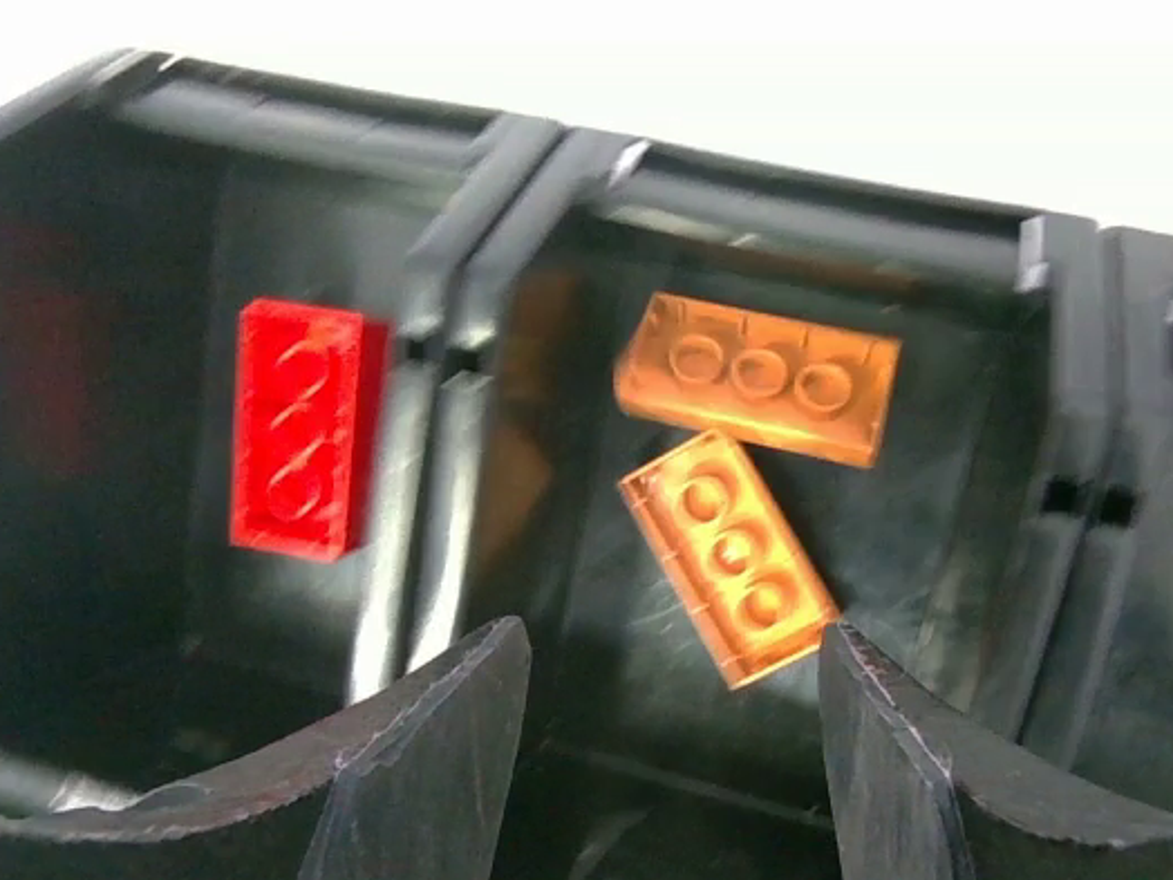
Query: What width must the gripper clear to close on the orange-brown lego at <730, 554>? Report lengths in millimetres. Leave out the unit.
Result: 33
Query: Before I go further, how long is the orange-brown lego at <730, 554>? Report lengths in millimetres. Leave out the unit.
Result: 63
